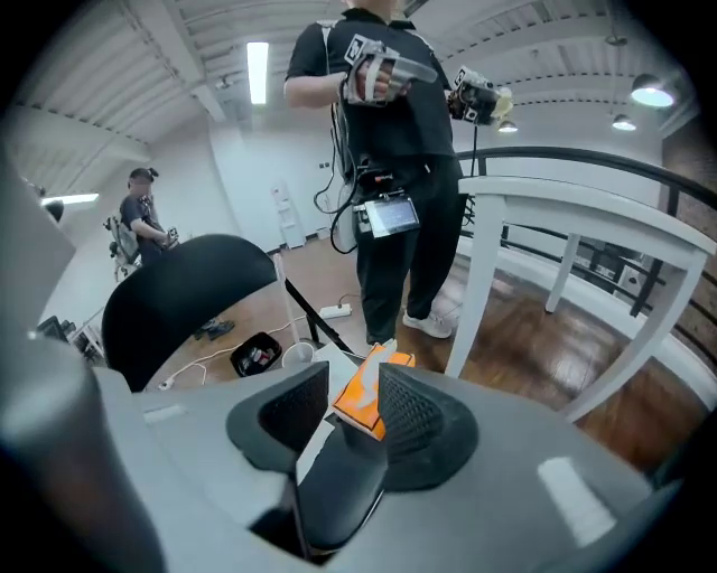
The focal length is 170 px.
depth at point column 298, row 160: 263.6 cm.
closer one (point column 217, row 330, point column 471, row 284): Point column 471, row 284.
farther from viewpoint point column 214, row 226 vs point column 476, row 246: Point column 214, row 226.
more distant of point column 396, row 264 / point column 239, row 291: Point column 396, row 264.
